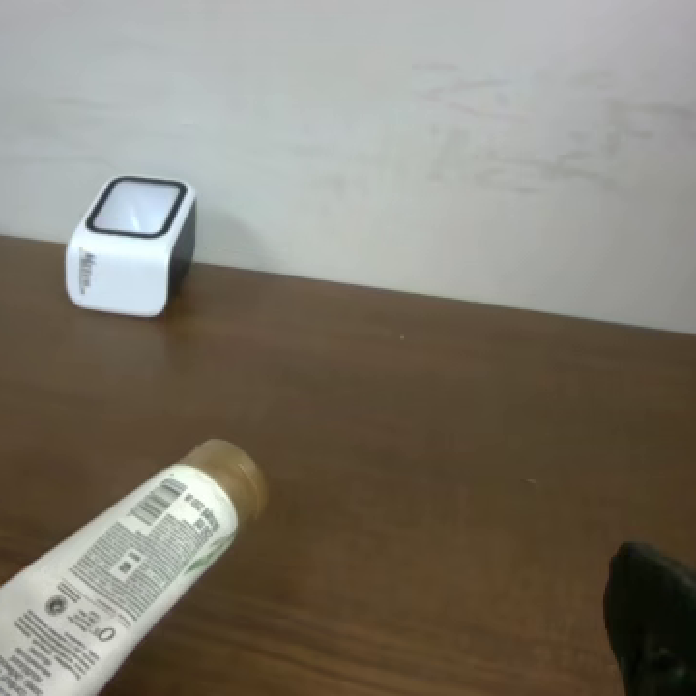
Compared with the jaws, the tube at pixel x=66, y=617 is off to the left.
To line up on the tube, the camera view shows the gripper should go down.
